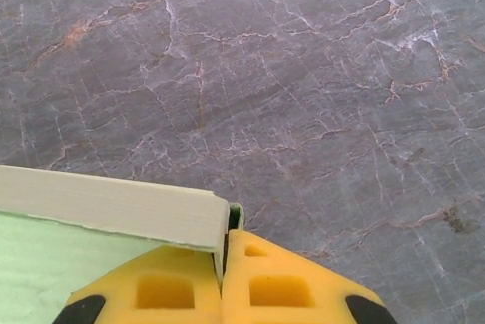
left/right + up/down from the tool axis to the paper box @ (61,203) Answer: 3.9 centimetres left / 1.0 centimetres up.
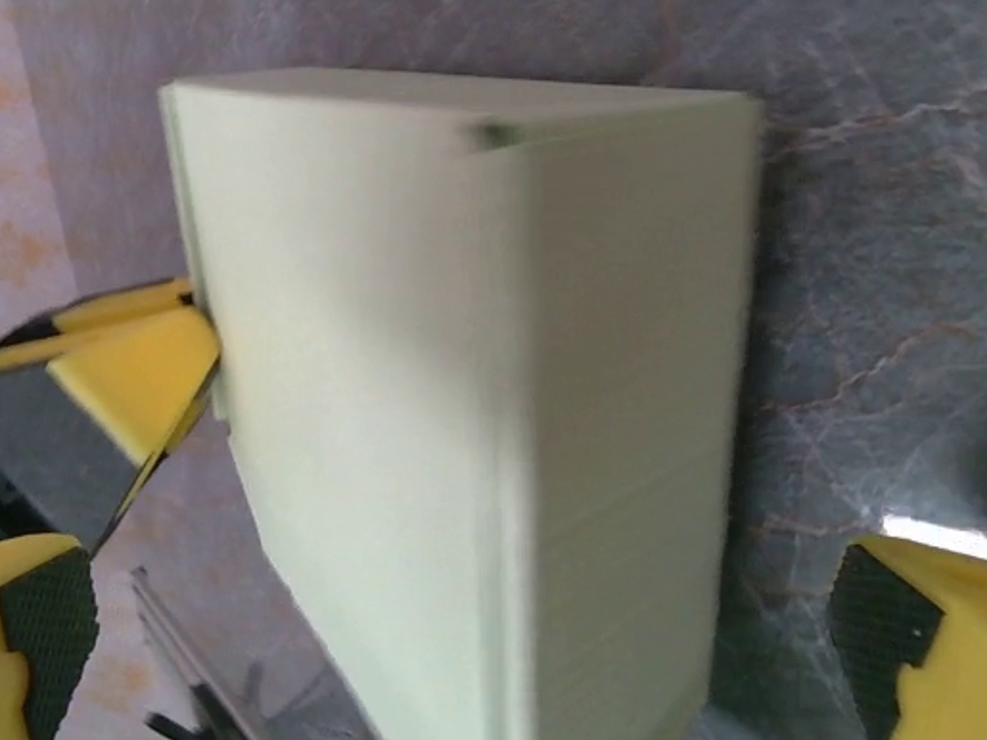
left/right + up/down from the tool axis to the box @ (451,409) Answer: 0.1 centimetres left / 1.6 centimetres up.
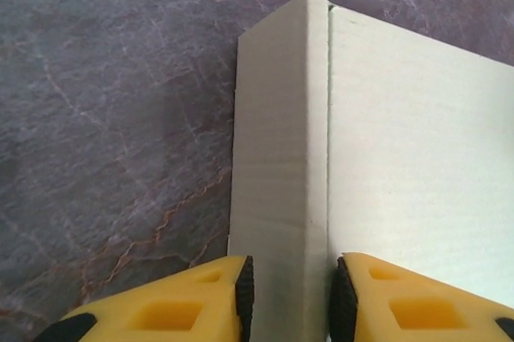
left/right + up/down from the tool axis to the box @ (443,187) Answer: 4.5 centimetres right / 0.4 centimetres up.
